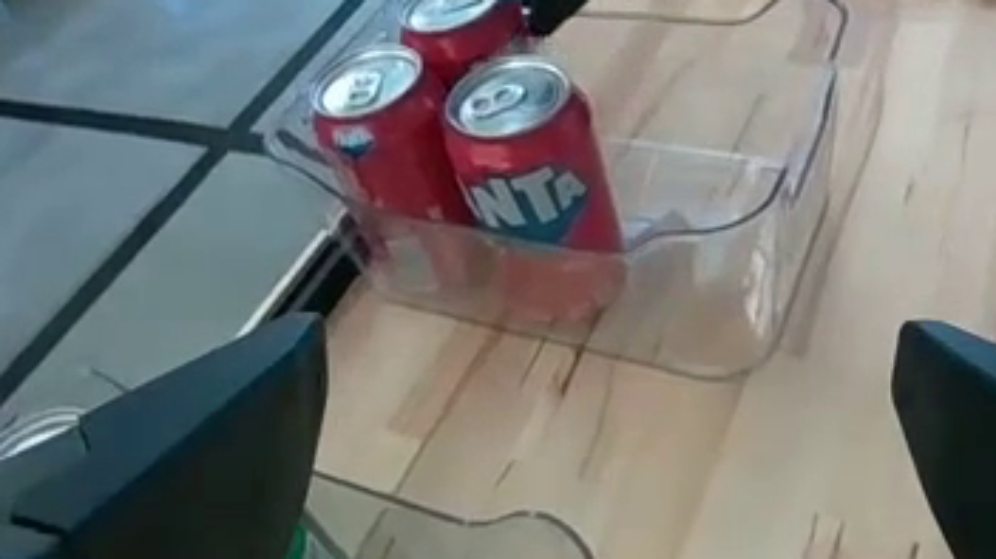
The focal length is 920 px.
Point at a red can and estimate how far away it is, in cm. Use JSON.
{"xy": [526, 154], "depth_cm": 37.9}
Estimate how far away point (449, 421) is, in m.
0.435
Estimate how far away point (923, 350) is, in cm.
10.2
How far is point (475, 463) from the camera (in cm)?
41.5
